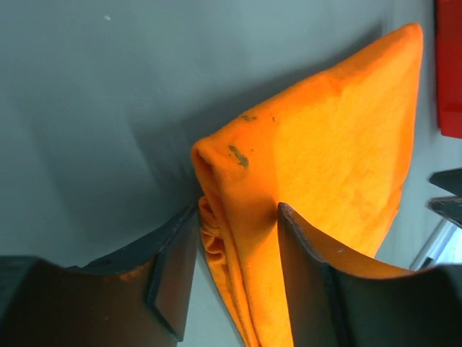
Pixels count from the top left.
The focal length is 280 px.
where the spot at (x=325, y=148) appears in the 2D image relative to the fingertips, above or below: above
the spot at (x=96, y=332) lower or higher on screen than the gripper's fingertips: lower
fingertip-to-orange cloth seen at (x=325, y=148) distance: 7.0 cm
